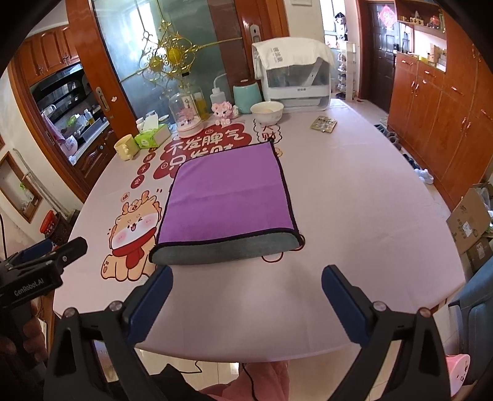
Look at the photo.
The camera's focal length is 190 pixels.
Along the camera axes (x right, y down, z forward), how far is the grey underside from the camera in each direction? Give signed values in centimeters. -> (4.8, 5.3, 32.4)
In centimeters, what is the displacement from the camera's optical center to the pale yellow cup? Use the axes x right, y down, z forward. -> (-48.9, -26.3, 61.2)
